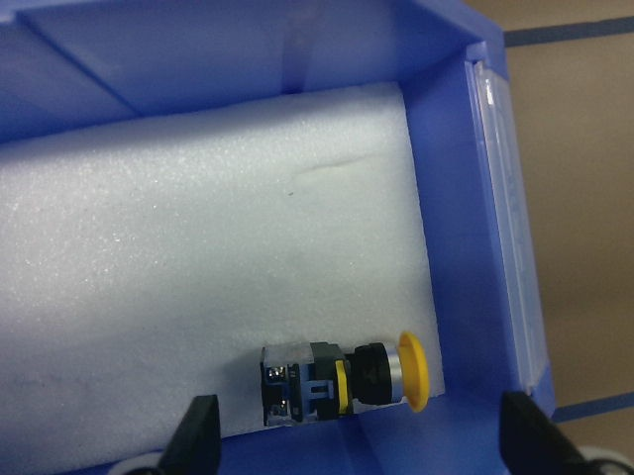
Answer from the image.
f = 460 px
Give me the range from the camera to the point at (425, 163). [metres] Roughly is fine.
0.24

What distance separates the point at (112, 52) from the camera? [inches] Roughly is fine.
6

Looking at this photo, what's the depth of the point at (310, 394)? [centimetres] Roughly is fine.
21

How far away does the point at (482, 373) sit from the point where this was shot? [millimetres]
231

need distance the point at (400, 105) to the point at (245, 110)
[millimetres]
82

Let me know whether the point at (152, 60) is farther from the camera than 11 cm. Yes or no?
Yes

